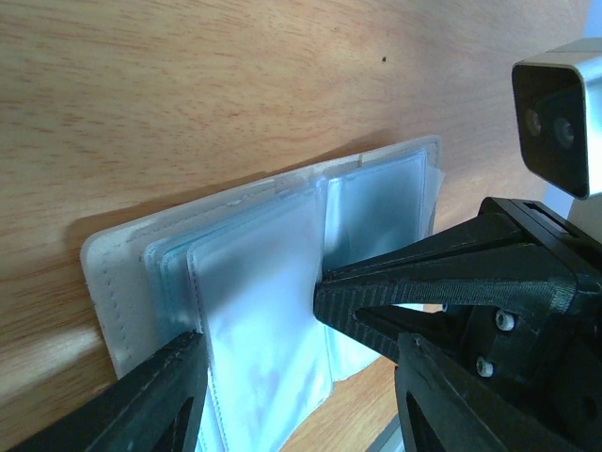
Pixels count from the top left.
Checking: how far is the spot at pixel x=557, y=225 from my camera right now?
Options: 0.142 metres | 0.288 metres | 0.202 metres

0.142 metres

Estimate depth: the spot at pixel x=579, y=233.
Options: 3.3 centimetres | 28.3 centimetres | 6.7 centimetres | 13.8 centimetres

13.8 centimetres

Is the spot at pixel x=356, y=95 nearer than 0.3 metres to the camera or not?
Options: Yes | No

Yes

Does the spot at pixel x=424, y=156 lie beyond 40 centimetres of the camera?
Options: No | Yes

No

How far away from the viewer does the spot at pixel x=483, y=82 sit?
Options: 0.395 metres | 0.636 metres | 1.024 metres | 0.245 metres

0.245 metres

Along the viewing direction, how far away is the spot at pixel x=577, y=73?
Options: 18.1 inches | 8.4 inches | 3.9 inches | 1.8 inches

3.9 inches

